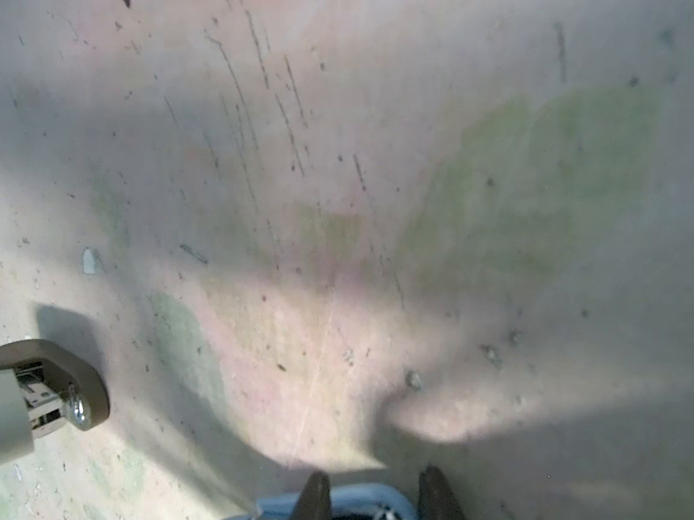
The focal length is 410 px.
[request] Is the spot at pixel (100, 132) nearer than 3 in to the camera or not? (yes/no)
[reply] no
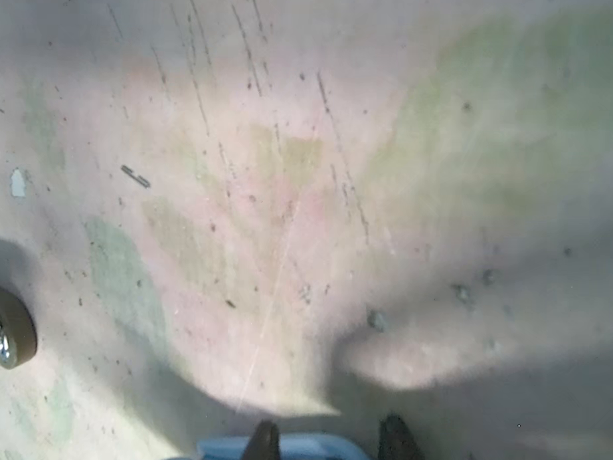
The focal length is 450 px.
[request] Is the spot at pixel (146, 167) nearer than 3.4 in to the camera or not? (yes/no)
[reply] no
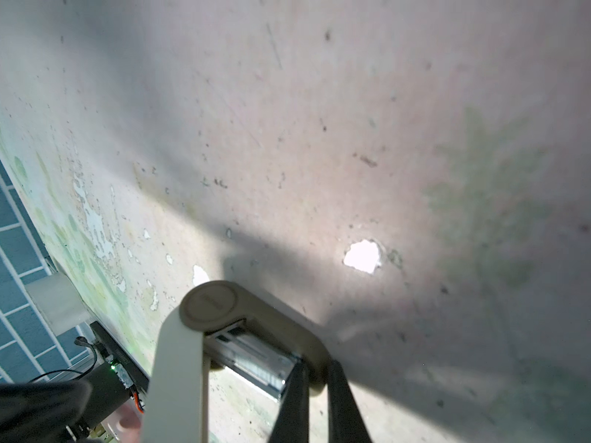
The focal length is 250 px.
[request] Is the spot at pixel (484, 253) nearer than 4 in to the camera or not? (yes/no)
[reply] yes
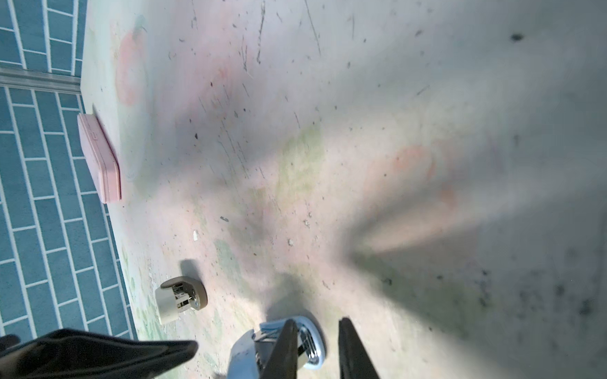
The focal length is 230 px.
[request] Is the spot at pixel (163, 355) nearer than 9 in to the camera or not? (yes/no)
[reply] yes
